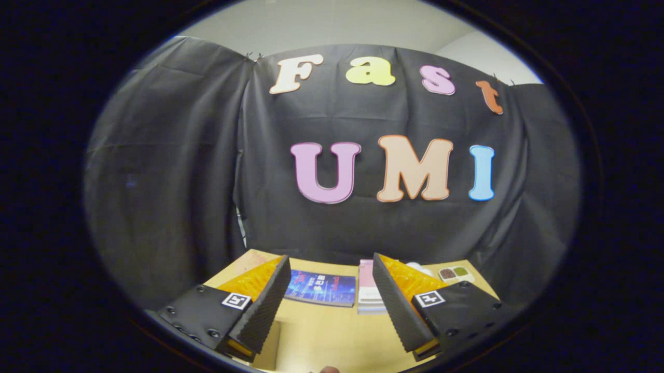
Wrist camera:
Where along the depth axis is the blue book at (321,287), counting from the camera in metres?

0.502 m

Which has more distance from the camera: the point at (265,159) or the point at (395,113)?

The point at (265,159)

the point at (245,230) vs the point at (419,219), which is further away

The point at (245,230)

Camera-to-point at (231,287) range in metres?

0.074 m

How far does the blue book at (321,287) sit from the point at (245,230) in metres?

0.589 m

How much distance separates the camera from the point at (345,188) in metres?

0.745 m

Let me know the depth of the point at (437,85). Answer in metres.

0.572 m

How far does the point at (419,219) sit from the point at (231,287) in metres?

0.791 m

